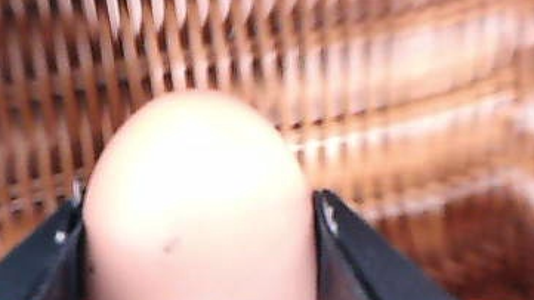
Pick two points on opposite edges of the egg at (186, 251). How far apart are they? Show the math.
Physical size ≈ 3.7 cm
Edge pixels: (86, 251), (314, 251)
Apparent size = 314 - 86 = 228 px
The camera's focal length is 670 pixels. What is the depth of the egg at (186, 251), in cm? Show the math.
Distance from the camera = focal length * physical size / apparent size = 670 * 3.7 / 228 = 10.9 cm
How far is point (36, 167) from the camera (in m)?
0.160
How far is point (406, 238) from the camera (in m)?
0.168
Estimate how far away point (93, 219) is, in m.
0.108
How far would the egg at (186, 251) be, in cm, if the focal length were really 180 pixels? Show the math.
Distance from the camera = focal length * physical size / apparent size = 180 * 3.7 / 228 = 2.9 cm
